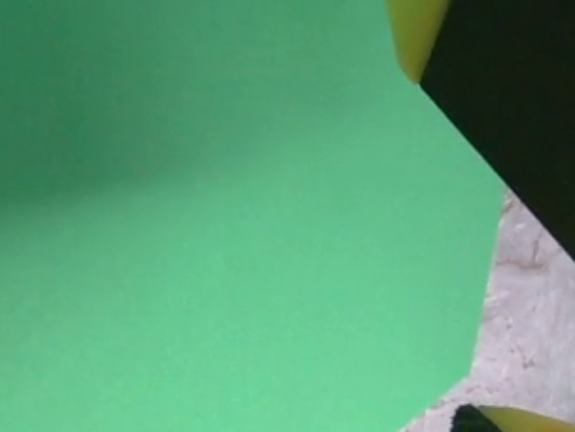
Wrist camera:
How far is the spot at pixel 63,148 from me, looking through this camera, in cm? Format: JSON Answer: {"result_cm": 9.6}
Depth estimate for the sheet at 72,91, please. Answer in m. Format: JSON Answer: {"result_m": 0.094}
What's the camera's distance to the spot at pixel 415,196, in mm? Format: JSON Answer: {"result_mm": 178}
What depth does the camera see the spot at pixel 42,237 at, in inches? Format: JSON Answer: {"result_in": 3.8}
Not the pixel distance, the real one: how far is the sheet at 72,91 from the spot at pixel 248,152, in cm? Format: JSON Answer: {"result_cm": 3.9}
